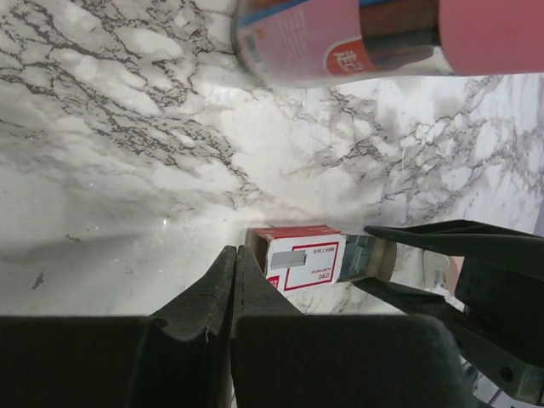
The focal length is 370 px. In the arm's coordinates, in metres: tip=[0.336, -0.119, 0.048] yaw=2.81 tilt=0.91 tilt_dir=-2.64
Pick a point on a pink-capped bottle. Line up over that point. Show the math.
Pink-capped bottle: at (311, 42)
Where the gripper would land: (189, 233)
Error right in the picture ≈ 0.022 m
Error up in the picture ≈ 0.081 m
Picture right, in the arm's axes = (cos(yaw), sin(yaw)) = (cos(2.81), sin(2.81)) = (-0.946, 0.326)
Picture up, in the arm's axes = (-sin(yaw), cos(yaw)) = (-0.326, -0.946)
Move = error right × picture right + error up × picture up = 0.022 × (-0.946, 0.326) + 0.081 × (-0.326, -0.946) = (-0.047, -0.069) m
Target = tip + move = (0.336, -0.119) + (-0.047, -0.069) = (0.289, -0.188) m
Distance to move = √((-0.047)² + (-0.069)²) = 0.083 m
Lined up to begin with (within 0.02 m)? 0.083 ≥ 0.02, so no
